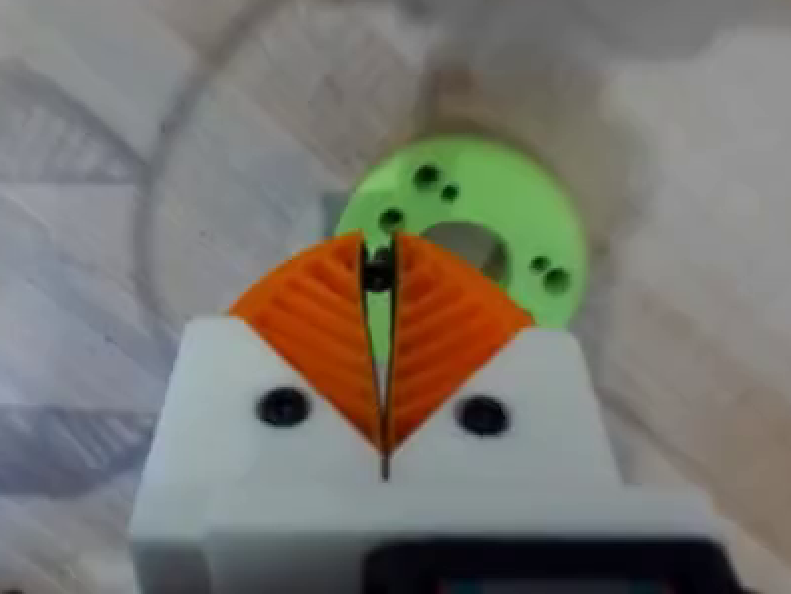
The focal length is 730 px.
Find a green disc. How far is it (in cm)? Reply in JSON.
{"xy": [456, 179], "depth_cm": 24.2}
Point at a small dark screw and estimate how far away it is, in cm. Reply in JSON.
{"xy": [283, 406], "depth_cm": 13.9}
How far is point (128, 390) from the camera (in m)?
0.295
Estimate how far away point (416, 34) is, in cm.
24.7
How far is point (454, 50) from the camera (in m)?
0.248
